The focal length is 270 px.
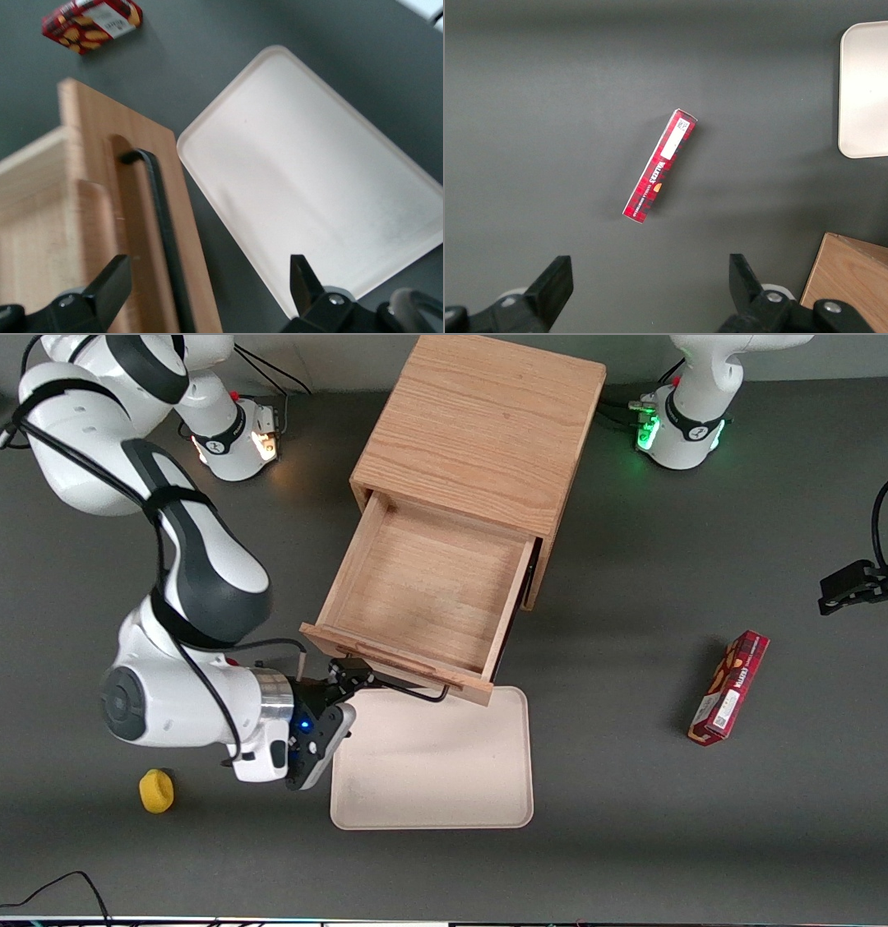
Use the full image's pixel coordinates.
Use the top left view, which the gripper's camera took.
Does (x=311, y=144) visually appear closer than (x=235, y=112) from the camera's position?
Yes

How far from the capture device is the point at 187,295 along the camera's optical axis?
0.219 metres

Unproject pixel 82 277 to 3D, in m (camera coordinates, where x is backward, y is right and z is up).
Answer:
(-0.180, -0.093, -0.074)

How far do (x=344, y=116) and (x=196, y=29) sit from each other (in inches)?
13.58

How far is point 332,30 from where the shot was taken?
1.421ft

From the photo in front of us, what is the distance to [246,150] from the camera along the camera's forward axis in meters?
0.464

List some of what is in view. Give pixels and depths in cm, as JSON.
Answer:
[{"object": "red snack box", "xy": [91, 22], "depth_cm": 58.9}, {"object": "handle", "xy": [161, 215], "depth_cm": 23.5}, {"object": "cream tray", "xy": [312, 173], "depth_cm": 41.3}]

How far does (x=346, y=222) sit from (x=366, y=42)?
0.903 feet

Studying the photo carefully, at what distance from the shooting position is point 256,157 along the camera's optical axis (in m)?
0.454

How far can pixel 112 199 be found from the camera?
0.229 m

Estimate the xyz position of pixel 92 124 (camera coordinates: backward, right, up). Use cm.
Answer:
(-24.9, -11.8, 3.9)

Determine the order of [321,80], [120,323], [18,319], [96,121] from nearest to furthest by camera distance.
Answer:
[18,319], [120,323], [96,121], [321,80]

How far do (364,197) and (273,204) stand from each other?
13.1 cm

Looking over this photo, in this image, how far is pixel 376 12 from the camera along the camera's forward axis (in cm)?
40.9

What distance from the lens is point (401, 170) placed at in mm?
364

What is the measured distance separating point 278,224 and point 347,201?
4.25 inches

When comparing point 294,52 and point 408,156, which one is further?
point 294,52

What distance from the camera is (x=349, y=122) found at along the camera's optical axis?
0.402 meters
